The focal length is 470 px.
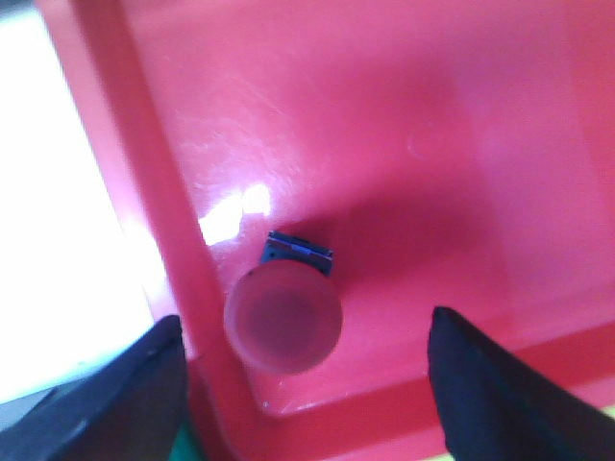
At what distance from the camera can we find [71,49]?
0.187 meters

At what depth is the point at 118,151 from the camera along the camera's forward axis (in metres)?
0.195

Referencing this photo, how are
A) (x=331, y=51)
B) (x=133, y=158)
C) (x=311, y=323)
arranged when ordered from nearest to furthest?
(x=311, y=323) → (x=133, y=158) → (x=331, y=51)

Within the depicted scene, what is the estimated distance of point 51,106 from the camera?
221mm

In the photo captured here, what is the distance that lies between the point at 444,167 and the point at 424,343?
8.7cm

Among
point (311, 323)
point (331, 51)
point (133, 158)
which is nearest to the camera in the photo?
point (311, 323)

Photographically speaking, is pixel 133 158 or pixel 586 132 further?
pixel 586 132

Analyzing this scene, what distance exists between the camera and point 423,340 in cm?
23.6

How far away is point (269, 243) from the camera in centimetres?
19.9

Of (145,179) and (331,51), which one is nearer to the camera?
(145,179)

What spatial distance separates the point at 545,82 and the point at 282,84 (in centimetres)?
12.3

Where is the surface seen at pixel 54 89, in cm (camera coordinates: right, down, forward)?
(-11.6, -6.0, 22.0)

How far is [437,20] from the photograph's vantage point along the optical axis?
219mm

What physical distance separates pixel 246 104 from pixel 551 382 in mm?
177

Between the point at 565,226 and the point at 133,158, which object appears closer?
the point at 133,158

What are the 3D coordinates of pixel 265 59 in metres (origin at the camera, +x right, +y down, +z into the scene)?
(-0.018, -0.074, 0.220)

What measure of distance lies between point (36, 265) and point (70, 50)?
105mm

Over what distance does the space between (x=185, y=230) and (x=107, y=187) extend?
1.47 inches

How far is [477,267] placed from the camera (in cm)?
23.3

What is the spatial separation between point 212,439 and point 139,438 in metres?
0.121

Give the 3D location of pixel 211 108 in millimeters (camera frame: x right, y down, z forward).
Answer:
(-44, -52, 222)

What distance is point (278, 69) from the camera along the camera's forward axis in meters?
0.221

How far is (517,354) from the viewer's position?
0.765 ft
